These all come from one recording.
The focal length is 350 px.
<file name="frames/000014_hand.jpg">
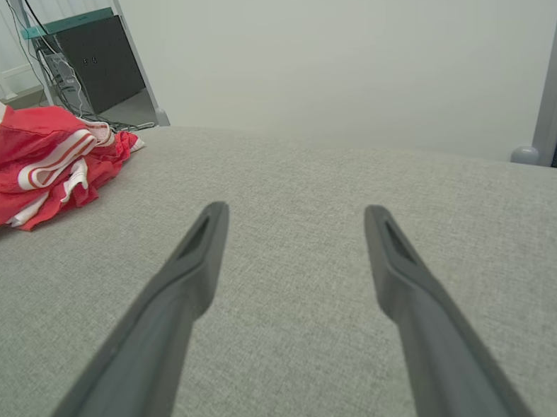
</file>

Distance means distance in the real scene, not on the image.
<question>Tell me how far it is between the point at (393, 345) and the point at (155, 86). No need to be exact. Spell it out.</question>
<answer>forty-two inches</answer>
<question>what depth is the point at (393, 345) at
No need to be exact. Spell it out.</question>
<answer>seven inches</answer>
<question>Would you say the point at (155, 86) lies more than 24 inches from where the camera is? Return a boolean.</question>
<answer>true</answer>
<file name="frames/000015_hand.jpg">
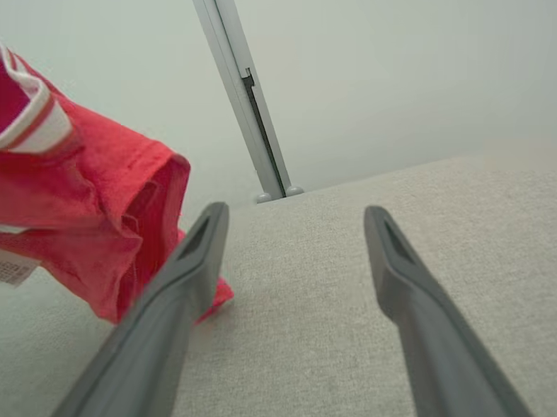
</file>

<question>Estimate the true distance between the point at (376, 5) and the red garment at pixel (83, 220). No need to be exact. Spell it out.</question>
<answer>twenty-four inches</answer>
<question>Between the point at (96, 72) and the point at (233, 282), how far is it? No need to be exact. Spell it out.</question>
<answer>twenty-three inches</answer>
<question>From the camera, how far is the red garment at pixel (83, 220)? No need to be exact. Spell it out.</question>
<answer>seven inches</answer>
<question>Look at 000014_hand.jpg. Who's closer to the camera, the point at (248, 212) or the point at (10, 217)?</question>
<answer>the point at (248, 212)</answer>
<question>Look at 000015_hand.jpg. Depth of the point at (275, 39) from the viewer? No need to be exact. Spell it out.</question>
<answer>twenty-four inches</answer>
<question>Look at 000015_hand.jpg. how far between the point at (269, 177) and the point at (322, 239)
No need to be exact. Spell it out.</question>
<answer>seventeen inches</answer>
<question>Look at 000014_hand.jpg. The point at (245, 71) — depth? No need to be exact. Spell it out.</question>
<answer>thirty-two inches</answer>
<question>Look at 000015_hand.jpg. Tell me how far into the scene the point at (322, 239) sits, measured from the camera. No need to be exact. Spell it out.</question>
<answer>thirteen inches</answer>
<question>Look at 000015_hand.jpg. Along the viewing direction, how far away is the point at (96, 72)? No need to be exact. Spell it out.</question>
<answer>twenty-seven inches</answer>
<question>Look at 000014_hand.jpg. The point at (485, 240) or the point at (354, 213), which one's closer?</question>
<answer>the point at (485, 240)</answer>
